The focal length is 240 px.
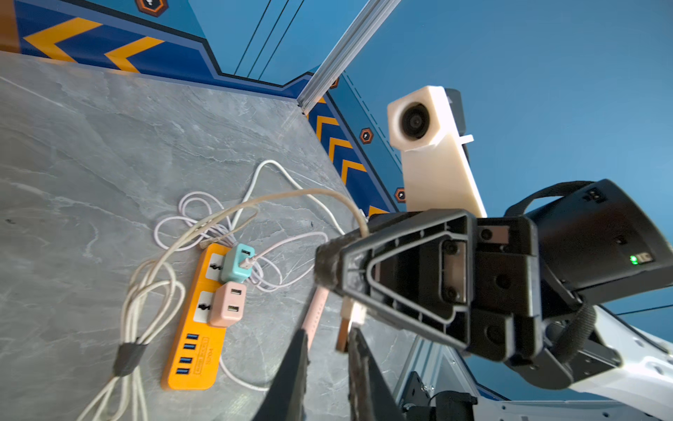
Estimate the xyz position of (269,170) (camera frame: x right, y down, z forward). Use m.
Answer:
(-0.131, -0.074, 0.517)

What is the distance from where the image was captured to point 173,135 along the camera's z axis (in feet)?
1.322

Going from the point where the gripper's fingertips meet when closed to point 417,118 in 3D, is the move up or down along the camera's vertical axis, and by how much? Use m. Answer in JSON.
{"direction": "up", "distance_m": 0.103}

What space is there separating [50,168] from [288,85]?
1.803 feet

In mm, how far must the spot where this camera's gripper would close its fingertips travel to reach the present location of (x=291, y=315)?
332

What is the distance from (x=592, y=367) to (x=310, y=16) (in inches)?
26.46

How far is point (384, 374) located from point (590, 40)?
0.702m

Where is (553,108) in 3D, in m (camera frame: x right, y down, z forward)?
(0.452, -0.184, 0.473)

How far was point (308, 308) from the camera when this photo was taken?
0.425m

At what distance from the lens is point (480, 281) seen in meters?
0.121

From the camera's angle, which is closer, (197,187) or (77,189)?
(77,189)

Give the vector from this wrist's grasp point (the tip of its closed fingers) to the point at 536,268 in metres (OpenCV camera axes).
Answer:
(0.099, -0.023, 0.017)

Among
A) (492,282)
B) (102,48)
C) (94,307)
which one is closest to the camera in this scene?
(492,282)

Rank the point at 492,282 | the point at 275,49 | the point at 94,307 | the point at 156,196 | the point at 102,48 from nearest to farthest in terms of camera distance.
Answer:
the point at 492,282, the point at 94,307, the point at 156,196, the point at 102,48, the point at 275,49

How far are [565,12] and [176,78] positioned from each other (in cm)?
75.9

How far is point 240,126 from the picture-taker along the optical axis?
20.46 inches

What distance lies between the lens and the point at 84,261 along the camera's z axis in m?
0.262

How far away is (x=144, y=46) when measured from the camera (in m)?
0.404

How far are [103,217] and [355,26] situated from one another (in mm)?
666

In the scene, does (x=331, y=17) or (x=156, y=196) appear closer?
(x=156, y=196)

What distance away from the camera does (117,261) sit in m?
0.280

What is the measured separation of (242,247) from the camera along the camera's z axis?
311 millimetres

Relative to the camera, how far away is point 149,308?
280mm

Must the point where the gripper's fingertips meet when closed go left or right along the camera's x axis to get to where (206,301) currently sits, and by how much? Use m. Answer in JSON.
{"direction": "left", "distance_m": 0.153}

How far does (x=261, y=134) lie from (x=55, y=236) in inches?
14.90

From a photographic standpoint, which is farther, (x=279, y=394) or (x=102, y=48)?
(x=102, y=48)

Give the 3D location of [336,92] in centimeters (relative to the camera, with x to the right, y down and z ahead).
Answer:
(2.4, -33.0, 72.6)
